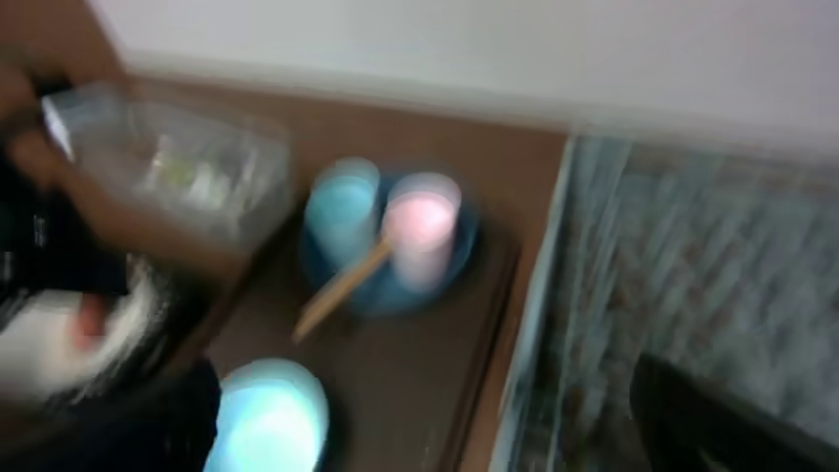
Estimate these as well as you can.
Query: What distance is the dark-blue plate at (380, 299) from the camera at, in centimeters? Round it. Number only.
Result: 48
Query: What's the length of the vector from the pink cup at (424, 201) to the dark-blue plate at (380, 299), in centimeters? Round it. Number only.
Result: 12
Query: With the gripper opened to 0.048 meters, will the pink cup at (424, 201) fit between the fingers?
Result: No.
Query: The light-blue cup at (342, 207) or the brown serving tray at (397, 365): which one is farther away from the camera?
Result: light-blue cup
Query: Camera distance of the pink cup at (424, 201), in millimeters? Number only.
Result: 473
